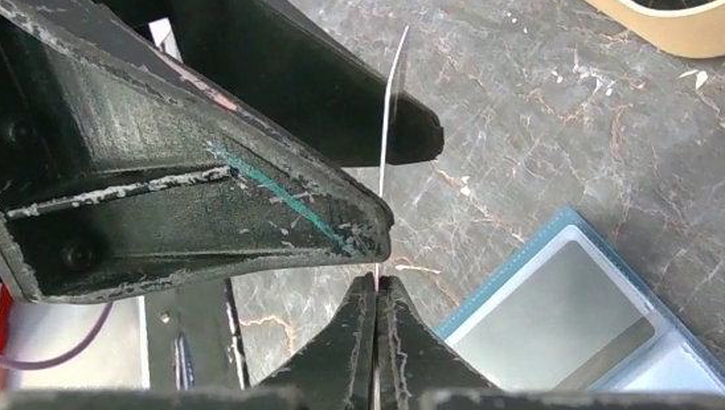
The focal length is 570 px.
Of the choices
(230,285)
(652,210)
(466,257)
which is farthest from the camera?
(230,285)

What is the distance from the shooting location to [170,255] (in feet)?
0.438

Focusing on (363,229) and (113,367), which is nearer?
(363,229)

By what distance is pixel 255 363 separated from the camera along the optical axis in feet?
1.337

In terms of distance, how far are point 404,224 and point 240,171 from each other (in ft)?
0.789

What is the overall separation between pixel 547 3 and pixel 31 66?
0.953ft

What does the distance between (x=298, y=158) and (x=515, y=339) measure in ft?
0.582

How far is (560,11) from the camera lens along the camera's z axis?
32.4 centimetres

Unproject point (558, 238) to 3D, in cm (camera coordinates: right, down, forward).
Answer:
(9.1, 1.6, 26.0)

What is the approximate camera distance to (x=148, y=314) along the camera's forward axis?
0.537 metres

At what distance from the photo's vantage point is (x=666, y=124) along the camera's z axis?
25.6 centimetres

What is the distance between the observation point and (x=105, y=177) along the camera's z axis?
0.417ft

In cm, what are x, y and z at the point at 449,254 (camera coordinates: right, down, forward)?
(4.9, 2.8, 31.9)

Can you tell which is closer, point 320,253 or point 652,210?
point 320,253

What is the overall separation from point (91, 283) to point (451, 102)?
0.885 ft

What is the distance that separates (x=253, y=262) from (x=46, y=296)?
1.84 inches

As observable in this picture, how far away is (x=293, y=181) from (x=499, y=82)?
0.250 metres

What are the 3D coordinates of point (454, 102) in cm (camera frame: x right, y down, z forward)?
(5.8, -6.4, 35.8)

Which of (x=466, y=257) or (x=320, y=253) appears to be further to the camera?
(x=466, y=257)

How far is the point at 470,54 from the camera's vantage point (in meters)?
0.364

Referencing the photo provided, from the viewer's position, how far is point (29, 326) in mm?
770

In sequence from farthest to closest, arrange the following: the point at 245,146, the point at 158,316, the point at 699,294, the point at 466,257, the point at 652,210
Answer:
the point at 158,316 → the point at 466,257 → the point at 652,210 → the point at 699,294 → the point at 245,146

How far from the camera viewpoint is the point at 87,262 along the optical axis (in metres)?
0.135
